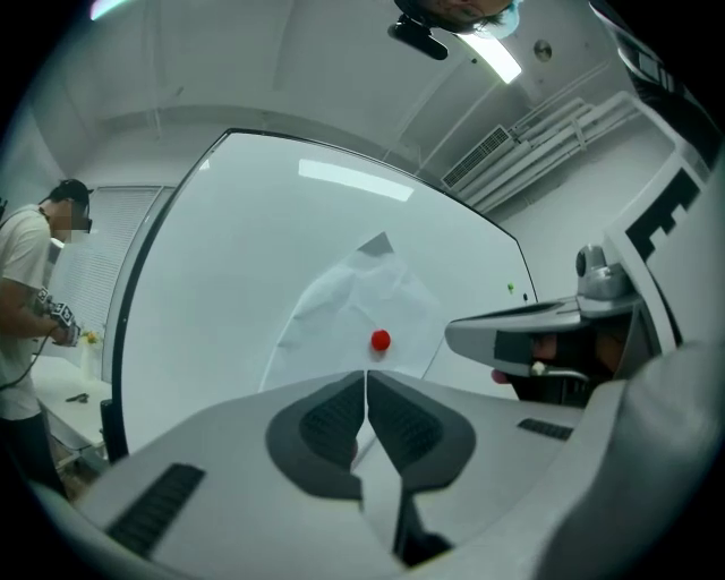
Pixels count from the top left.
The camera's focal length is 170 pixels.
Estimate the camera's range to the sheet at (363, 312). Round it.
~9 inches

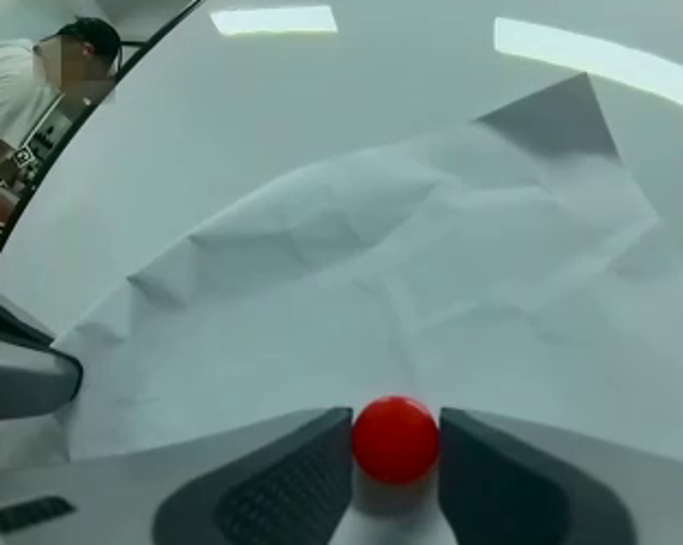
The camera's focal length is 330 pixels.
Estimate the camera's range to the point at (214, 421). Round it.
~5 inches

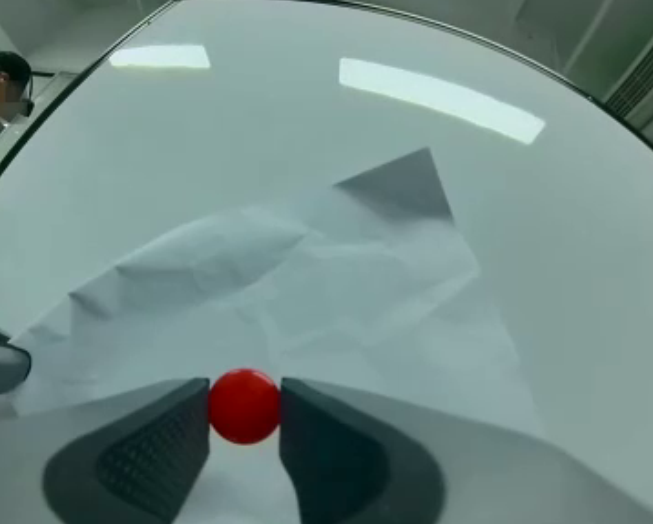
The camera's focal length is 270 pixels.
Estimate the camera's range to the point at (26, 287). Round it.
~5 inches

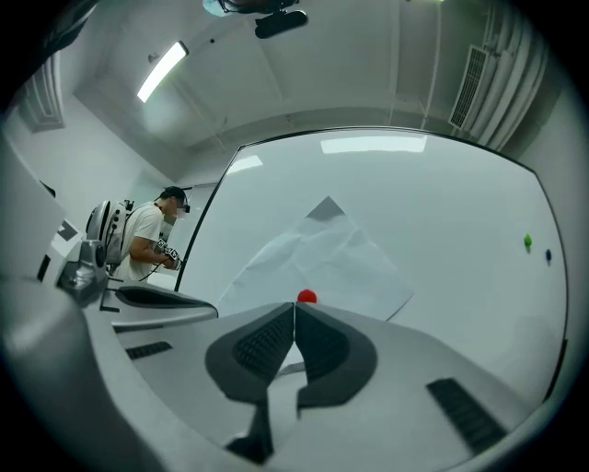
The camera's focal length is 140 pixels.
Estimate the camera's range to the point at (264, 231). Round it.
~11 inches

